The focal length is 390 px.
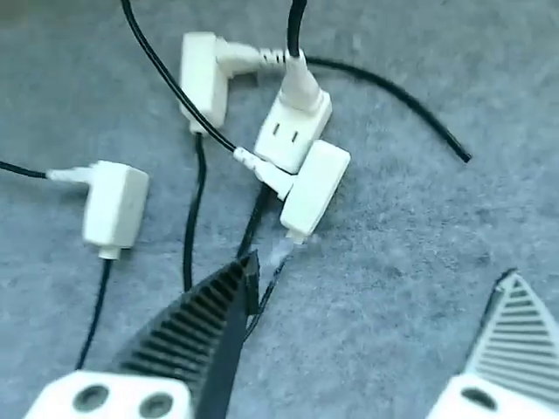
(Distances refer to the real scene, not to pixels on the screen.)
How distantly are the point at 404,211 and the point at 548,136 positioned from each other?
0.083m

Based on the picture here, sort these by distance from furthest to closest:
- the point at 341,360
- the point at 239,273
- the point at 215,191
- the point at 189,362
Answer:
the point at 215,191 → the point at 341,360 → the point at 239,273 → the point at 189,362

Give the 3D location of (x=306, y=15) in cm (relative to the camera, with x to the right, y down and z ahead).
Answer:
(1.7, -12.1, 24.4)

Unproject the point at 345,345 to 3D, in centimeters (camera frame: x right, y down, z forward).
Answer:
(3.6, 7.2, 21.2)

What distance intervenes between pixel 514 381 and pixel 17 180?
0.300m

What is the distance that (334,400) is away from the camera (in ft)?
0.686

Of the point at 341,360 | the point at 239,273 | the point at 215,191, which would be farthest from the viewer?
the point at 215,191

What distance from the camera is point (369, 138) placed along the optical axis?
8.90 inches

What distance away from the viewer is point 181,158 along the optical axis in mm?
248

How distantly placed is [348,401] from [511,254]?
4.45 inches

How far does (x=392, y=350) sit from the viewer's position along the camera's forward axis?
207 millimetres

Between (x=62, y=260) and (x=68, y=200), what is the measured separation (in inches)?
1.54

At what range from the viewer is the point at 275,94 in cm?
24.1

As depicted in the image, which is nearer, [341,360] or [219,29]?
[341,360]

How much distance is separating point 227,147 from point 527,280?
17.0 cm

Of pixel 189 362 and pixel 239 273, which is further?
pixel 239 273

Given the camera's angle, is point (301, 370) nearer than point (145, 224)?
Yes

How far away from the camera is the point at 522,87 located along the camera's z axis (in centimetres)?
21.4

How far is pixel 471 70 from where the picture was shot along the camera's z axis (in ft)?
0.723

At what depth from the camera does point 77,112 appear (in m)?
0.267

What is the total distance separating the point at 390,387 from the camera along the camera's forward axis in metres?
0.204

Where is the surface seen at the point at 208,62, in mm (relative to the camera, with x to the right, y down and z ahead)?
(-40, -83, 222)

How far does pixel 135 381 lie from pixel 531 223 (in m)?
0.204
